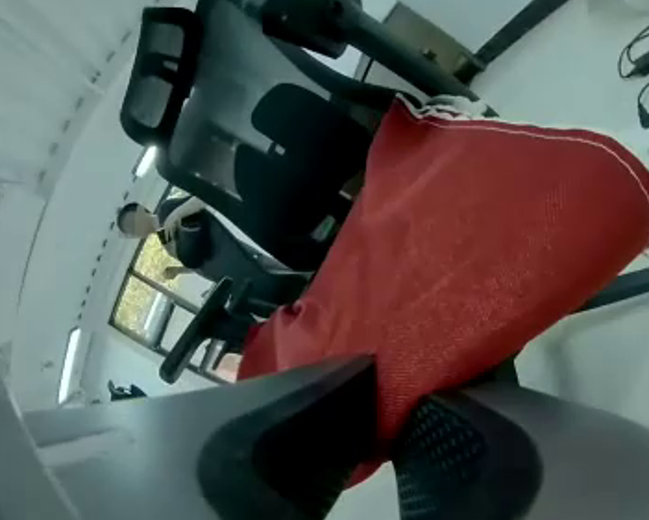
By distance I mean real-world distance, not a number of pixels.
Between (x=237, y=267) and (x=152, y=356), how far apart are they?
3.732m

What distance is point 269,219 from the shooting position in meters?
0.630

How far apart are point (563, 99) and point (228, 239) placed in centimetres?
146.8

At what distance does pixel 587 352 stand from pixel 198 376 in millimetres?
4626

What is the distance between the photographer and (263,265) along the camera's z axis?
1.261 m

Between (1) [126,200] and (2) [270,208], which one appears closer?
(2) [270,208]

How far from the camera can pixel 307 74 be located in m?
0.441

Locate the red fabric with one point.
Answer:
(492, 241)

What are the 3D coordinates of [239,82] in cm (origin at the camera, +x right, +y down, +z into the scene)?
(-19.0, -35.8, 51.0)

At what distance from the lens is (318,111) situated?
471mm

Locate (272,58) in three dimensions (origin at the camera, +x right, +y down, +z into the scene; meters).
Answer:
(-0.114, -0.377, 0.455)

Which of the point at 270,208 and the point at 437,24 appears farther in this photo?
the point at 437,24

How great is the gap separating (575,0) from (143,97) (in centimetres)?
170.0

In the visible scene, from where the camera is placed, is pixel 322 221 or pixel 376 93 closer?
pixel 376 93

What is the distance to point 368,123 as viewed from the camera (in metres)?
0.460

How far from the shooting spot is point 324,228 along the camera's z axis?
623 millimetres

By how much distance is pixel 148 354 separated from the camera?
3.942 metres

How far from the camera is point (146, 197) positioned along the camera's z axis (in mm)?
3673
